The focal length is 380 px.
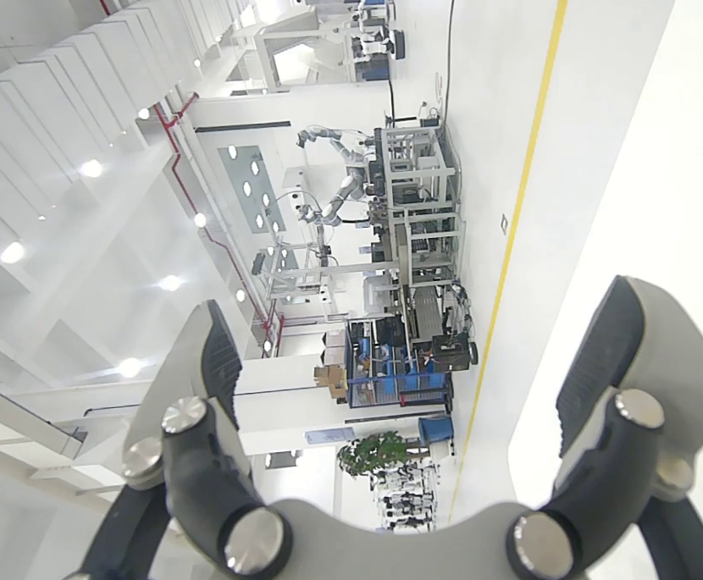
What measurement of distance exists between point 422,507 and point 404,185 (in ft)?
18.59

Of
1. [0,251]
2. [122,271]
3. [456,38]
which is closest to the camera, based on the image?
[456,38]

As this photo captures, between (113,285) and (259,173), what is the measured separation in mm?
2939

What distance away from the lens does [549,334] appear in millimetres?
2129

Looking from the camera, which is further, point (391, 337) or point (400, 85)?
point (400, 85)

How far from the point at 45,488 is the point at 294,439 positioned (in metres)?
2.98

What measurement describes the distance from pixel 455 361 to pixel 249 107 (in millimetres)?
5288

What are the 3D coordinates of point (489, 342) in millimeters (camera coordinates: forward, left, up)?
(3459, -1332, -493)

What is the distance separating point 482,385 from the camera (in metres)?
3.83

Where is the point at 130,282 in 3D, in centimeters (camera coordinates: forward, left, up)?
(595.1, 310.9, 13.3)

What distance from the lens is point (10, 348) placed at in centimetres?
449.1

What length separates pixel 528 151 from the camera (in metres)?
2.19

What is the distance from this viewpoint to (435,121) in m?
4.43

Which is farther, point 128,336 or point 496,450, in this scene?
point 128,336

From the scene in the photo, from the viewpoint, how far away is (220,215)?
717.5 cm

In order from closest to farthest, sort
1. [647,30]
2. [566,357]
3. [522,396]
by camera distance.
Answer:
[566,357], [647,30], [522,396]

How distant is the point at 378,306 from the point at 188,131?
4382mm

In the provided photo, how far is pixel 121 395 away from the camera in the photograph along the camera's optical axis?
598.4 centimetres

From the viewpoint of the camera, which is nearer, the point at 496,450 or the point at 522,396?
the point at 522,396

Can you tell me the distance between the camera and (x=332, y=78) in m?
6.28

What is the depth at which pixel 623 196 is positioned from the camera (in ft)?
1.07

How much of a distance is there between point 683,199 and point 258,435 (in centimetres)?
661.5

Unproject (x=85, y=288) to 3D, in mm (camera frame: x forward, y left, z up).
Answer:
(5354, 3314, 44)
